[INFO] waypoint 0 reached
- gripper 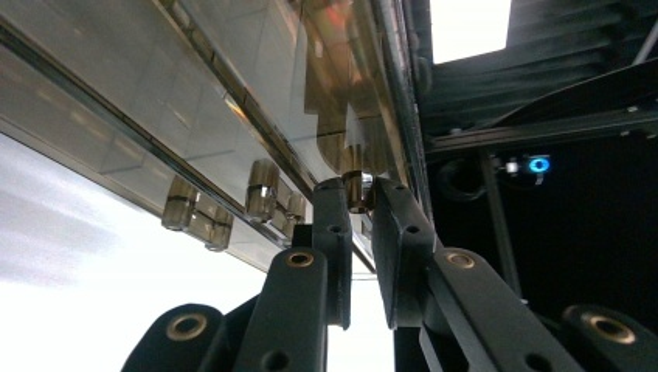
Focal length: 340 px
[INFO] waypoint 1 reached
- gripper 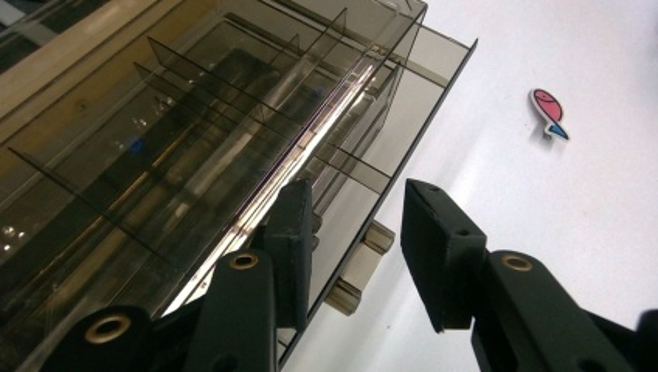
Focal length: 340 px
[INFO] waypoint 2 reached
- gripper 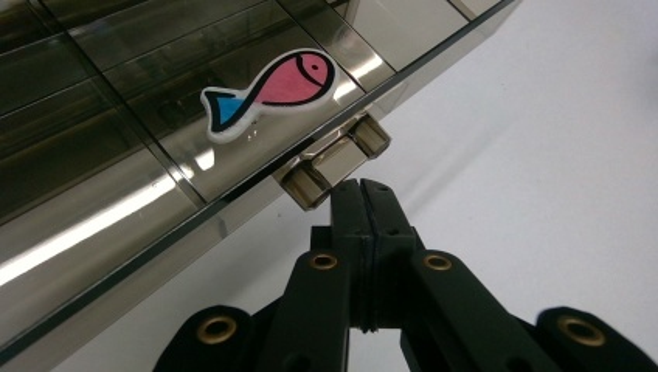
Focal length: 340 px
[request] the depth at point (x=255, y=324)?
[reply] It's 0.06 m away.
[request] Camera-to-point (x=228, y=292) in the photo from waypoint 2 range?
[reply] Looks like 0.15 m.
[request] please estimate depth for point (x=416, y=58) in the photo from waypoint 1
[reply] Depth: 0.17 m.
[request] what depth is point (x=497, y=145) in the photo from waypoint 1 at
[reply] 0.26 m or so.
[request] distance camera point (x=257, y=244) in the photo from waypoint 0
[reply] 0.17 m, roughly.
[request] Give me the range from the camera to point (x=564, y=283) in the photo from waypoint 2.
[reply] 0.19 m.
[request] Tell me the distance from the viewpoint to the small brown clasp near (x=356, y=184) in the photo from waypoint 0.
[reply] Maybe 0.09 m.
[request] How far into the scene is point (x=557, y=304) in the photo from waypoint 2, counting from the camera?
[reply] 0.18 m.
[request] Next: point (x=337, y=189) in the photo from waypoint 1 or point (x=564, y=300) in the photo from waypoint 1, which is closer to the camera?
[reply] Looks like point (x=564, y=300) in the photo from waypoint 1.
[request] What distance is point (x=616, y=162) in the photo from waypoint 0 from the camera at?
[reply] It's 1.37 m away.
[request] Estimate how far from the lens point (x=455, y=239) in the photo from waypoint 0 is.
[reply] Approximately 1.44 m.
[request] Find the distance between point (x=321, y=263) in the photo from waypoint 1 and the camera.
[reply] Depth: 0.21 m.
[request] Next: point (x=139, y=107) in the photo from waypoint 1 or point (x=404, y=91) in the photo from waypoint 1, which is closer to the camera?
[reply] It's point (x=139, y=107) in the photo from waypoint 1.
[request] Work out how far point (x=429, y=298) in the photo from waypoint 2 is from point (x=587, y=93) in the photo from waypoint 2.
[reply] My estimate is 0.28 m.
